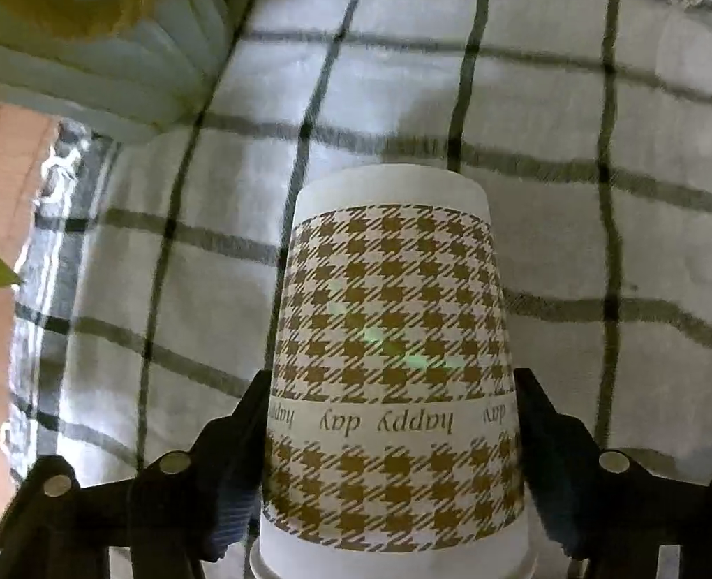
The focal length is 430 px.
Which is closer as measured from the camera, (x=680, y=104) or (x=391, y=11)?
(x=680, y=104)

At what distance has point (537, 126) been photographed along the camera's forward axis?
145 millimetres

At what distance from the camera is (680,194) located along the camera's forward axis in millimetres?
126

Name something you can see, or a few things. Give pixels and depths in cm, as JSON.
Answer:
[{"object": "checked cloth", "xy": [630, 177], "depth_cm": 13.3}, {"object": "paper cup", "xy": [390, 381], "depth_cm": 7.7}]

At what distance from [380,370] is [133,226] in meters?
0.159

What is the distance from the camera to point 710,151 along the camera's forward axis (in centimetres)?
12.3

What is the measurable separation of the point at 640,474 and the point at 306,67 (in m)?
0.190

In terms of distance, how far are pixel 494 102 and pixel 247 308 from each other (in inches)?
4.92

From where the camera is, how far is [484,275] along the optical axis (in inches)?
3.65

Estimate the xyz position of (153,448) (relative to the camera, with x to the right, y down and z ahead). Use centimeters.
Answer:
(-8.9, 7.0, 16.4)

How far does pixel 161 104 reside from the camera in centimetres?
17.3

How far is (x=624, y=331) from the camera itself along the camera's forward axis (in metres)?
0.127

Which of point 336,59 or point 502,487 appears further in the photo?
point 336,59

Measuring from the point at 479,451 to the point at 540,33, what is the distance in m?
0.167

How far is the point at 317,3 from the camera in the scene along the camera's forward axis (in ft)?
0.585

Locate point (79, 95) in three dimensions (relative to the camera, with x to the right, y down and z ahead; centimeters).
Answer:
(-11.6, -7.6, 13.7)

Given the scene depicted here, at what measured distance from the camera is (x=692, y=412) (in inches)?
4.54

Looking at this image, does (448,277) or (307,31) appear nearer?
(448,277)
